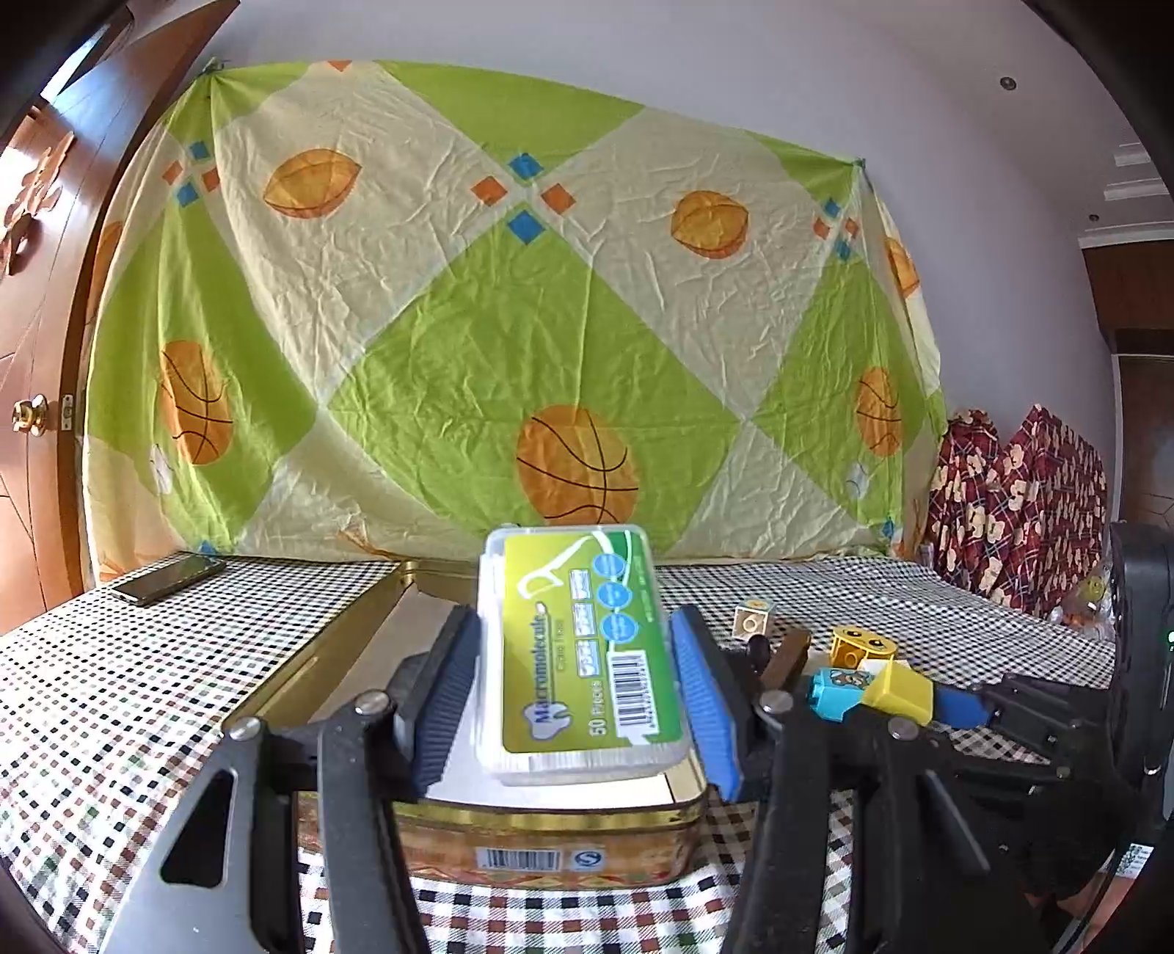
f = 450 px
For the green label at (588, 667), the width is 4.2 cm.
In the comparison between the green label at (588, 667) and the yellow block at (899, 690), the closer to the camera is the green label.
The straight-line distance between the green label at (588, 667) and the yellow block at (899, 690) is 14.3 cm.
